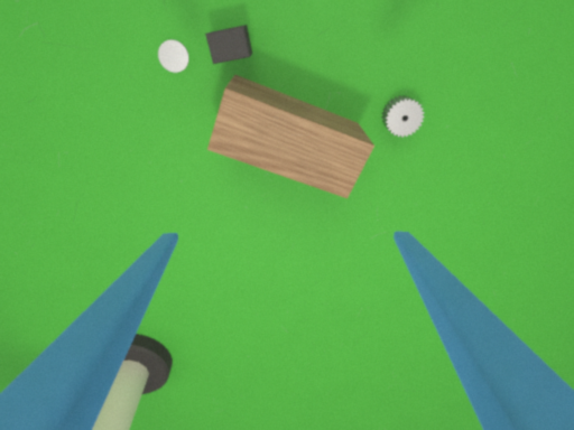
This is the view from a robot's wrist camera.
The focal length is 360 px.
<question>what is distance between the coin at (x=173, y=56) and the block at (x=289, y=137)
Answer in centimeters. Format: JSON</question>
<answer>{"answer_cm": 11.8}</answer>
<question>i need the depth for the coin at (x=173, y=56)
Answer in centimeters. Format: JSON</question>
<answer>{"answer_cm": 28.6}</answer>
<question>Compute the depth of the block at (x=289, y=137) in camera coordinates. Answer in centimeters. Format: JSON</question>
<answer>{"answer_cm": 25.8}</answer>
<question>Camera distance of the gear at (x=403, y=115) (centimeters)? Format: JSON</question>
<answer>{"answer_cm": 29.8}</answer>
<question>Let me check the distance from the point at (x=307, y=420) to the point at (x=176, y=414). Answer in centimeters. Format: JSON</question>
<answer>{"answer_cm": 18.6}</answer>
